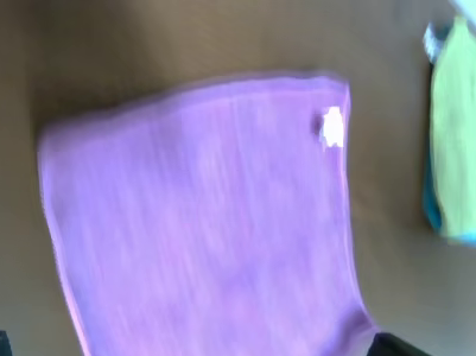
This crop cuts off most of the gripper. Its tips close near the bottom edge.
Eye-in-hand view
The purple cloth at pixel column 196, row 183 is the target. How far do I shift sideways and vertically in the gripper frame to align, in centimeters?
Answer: 1.0cm right; 3.4cm down
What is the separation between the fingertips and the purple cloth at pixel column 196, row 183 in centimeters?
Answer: About 20.3cm
